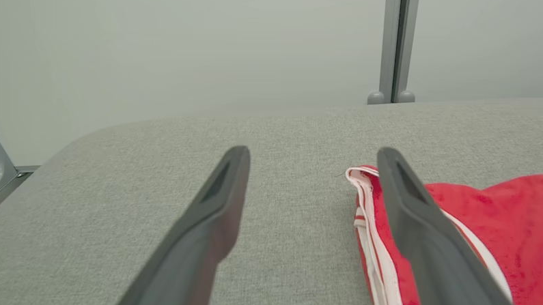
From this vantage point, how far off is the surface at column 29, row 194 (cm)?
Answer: 39.3 centimetres or so.
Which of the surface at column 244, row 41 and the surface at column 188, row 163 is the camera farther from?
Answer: The surface at column 244, row 41 is further.
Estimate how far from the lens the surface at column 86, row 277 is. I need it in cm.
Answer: Close to 27.4 centimetres.
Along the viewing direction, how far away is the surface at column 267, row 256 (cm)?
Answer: Roughly 25.9 centimetres.
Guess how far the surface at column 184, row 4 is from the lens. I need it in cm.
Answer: 68.7 centimetres or so.
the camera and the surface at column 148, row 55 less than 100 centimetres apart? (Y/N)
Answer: Y
